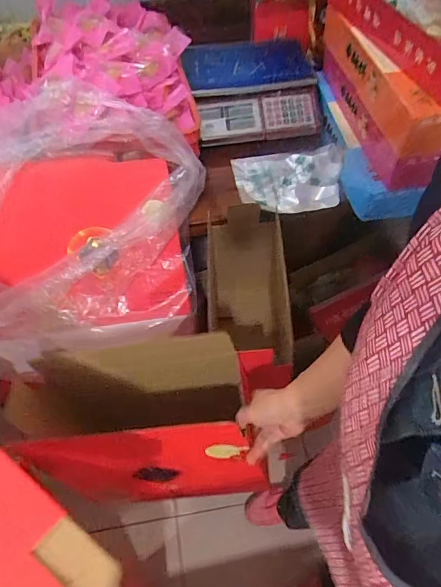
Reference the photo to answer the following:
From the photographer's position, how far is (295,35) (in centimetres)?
115.8

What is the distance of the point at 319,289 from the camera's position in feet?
4.589

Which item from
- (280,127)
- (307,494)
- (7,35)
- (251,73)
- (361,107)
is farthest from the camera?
(7,35)

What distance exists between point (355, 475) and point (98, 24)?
3.650 feet

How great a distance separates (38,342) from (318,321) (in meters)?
0.812

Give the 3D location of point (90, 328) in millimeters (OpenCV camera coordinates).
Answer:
(-293, 79, 969)

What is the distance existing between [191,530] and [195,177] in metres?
0.956

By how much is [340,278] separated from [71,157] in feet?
2.966

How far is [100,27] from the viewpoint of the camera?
1.005 meters

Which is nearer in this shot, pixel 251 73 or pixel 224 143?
pixel 224 143

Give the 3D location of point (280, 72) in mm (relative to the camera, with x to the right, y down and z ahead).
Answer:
(171, -633, 1229)

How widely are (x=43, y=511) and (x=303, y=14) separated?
1.239 meters

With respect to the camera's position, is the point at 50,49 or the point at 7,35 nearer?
the point at 50,49

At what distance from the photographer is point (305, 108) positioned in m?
1.041

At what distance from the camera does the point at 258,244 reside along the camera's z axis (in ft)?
3.439

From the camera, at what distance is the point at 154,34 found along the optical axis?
104.7 centimetres

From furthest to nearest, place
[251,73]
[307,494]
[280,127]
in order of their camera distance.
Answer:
[251,73] → [280,127] → [307,494]

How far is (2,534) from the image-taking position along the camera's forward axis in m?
0.332

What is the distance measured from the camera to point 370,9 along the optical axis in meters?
0.835

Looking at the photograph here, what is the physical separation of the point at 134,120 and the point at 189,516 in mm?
1040

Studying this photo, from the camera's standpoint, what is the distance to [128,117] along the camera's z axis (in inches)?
32.35

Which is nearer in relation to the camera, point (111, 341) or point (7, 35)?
point (111, 341)

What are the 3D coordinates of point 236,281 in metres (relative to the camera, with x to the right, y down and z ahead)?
(0.040, -0.031, 1.106)
